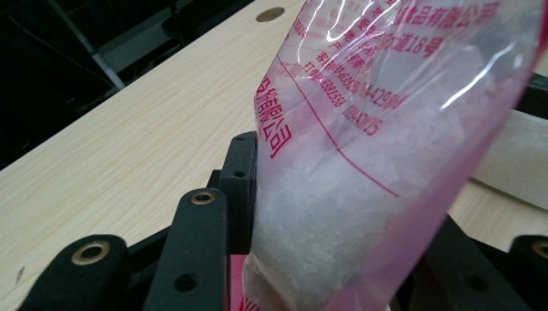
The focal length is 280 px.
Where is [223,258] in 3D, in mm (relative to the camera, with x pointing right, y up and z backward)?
(-10, -20, -56)

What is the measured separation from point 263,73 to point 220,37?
0.541ft

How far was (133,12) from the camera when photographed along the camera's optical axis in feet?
4.74

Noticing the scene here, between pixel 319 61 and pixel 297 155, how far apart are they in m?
0.04

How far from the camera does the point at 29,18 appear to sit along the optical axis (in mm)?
1202

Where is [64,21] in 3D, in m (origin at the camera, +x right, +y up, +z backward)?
(-0.910, 0.582, -1.215)

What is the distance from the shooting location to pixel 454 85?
54mm

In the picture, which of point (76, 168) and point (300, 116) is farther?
point (76, 168)

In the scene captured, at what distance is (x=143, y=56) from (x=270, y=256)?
167.6 centimetres

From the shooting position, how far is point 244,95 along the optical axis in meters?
0.33

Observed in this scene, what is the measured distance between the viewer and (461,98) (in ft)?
0.17

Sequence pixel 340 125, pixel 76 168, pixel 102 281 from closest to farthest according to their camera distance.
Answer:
pixel 102 281 → pixel 340 125 → pixel 76 168

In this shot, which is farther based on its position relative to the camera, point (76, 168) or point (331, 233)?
point (76, 168)

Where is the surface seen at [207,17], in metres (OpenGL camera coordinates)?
(-0.262, 0.543, -1.108)

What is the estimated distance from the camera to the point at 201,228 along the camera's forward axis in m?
0.06

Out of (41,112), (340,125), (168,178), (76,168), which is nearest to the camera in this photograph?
(340,125)

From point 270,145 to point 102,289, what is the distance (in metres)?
0.06

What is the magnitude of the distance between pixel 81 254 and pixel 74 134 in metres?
0.41

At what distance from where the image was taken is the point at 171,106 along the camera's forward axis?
1.192 feet

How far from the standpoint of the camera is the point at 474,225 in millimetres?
170

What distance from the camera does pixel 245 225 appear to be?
3.25 inches

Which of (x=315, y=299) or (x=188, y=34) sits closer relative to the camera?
(x=315, y=299)

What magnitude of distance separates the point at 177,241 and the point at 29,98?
1.67 meters
